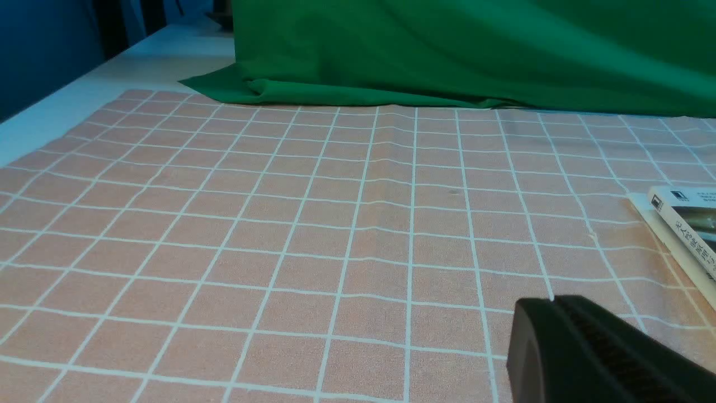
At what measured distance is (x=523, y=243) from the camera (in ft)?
1.289

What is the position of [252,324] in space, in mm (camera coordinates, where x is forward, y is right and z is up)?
(317, -67, -73)

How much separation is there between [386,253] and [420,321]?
0.234 feet

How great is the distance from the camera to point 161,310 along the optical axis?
1.067ft

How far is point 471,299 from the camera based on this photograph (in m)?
0.340

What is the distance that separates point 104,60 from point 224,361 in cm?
89.2

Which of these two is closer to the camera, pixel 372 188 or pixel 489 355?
pixel 489 355

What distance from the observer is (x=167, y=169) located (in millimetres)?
479

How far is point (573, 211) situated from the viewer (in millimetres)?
433

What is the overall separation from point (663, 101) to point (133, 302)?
0.604 meters

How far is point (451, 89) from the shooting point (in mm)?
628

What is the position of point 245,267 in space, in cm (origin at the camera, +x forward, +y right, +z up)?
(36.3, -8.3, -4.3)

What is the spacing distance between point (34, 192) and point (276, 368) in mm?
299

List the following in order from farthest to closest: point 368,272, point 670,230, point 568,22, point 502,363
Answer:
point 568,22, point 670,230, point 368,272, point 502,363

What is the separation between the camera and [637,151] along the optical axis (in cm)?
53.5

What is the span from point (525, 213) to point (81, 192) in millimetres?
383

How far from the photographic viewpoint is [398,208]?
1.416 ft

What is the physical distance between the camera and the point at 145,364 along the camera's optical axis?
290 mm

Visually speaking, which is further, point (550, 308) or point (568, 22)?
point (568, 22)

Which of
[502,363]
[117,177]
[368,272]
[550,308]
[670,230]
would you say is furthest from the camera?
[117,177]

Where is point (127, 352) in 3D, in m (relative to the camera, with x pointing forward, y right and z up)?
(0.297, -0.136, -0.085)

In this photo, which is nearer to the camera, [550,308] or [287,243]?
[550,308]

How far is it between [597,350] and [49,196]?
464 mm
